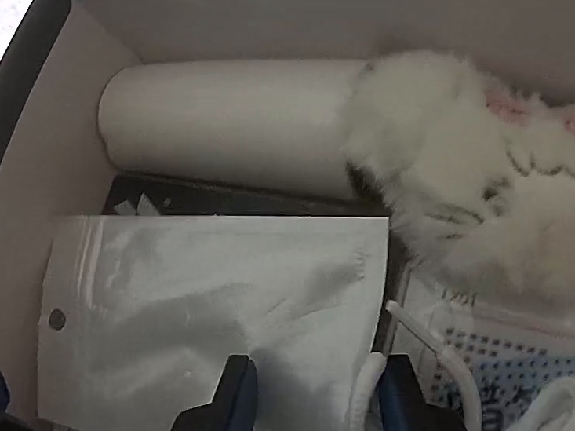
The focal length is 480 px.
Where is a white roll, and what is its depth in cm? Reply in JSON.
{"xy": [234, 122], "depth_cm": 14.0}
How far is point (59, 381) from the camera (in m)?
0.144
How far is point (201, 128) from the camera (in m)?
0.145
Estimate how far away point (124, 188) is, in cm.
17.1
